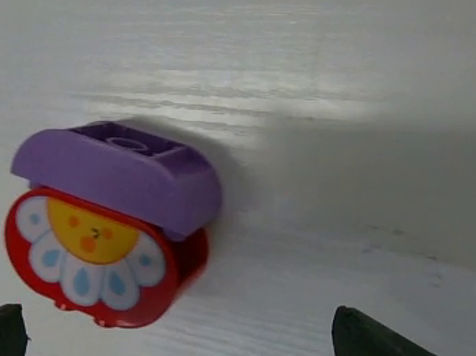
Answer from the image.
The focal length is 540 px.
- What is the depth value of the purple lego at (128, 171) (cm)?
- Approx. 15.6cm.
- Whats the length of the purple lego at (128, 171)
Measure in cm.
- Approx. 6.3cm.
